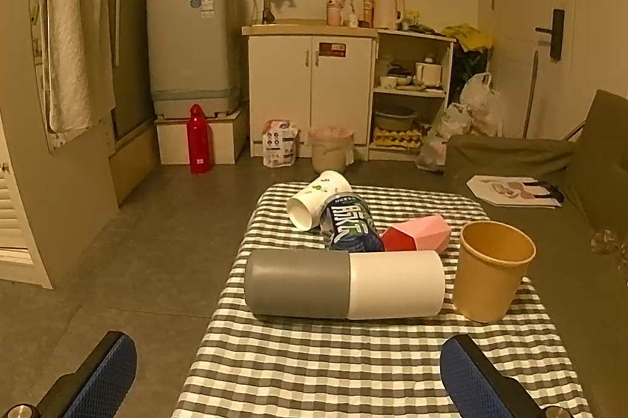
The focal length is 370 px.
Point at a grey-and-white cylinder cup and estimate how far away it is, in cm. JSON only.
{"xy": [343, 284], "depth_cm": 35.0}
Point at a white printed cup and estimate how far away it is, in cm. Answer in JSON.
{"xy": [316, 199], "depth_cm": 51.4}
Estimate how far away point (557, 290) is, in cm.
70.7
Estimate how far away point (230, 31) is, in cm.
185.0
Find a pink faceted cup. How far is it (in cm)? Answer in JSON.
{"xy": [416, 234], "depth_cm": 42.1}
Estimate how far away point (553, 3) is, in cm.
119.4
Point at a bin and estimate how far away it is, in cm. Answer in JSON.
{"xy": [331, 149], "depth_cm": 188.3}
